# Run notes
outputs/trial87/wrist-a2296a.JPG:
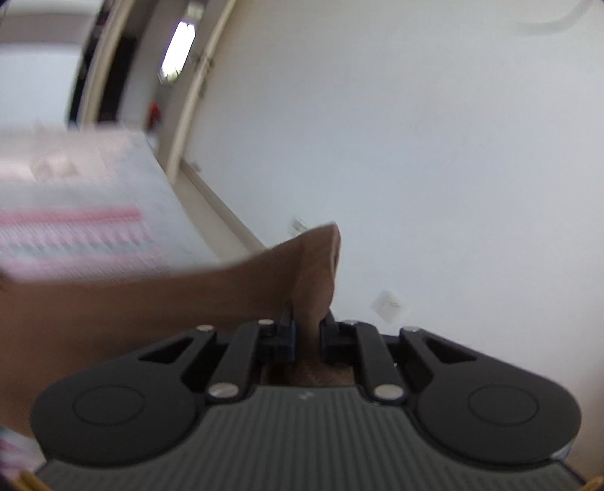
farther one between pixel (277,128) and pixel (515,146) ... Pixel (277,128)
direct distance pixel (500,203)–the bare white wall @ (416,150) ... 30.6 cm
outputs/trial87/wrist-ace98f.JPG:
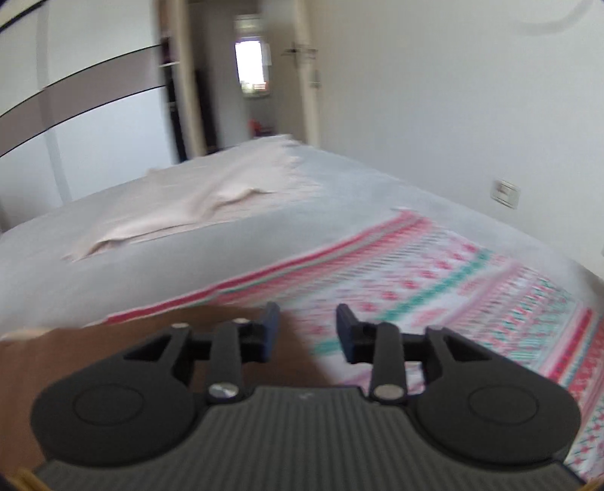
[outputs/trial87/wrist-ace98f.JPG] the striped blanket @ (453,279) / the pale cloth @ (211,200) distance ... 42.7 cm
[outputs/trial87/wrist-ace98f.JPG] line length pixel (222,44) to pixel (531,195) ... 347.9 cm
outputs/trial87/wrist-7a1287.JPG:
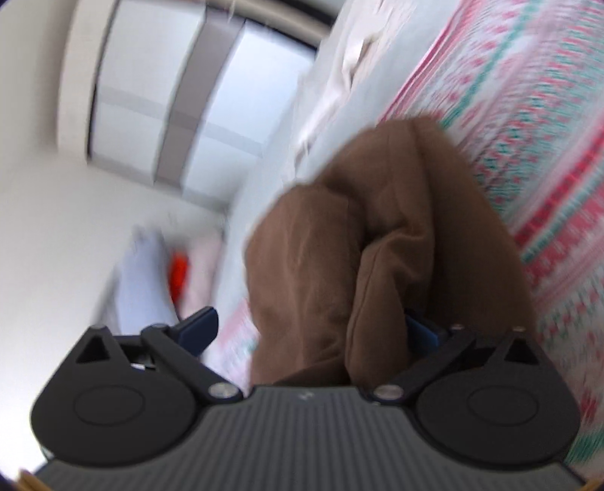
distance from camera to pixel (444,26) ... 28.0 cm
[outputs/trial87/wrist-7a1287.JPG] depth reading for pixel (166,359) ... 6.9 cm
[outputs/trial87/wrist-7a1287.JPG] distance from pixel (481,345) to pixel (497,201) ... 15.2 cm
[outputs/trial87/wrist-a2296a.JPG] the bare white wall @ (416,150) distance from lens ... 79.1 cm
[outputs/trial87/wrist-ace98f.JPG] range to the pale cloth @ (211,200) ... 50.9 cm
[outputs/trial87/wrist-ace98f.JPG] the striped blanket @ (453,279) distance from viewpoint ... 27.0 cm
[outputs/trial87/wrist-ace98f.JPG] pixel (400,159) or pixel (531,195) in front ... Pixel (531,195)
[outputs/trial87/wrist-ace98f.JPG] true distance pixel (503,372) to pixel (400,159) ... 134.7 cm
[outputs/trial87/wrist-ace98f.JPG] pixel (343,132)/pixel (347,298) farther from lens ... Pixel (343,132)
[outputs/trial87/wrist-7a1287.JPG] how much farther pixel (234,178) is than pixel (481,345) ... 223.0 cm
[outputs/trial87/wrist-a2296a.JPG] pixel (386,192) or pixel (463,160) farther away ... Pixel (386,192)
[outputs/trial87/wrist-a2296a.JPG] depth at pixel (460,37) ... 60.7 cm
